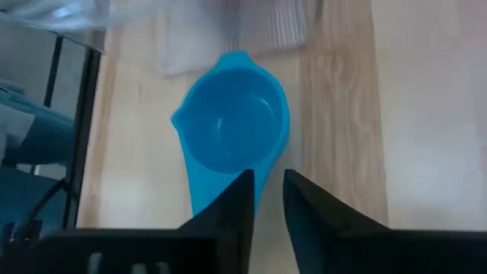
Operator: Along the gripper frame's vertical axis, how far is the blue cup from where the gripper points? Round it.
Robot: up by 0.01 metres
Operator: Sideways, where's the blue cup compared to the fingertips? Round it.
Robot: left by 0.02 metres
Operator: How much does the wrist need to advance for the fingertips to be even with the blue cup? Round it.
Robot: 0.06 metres
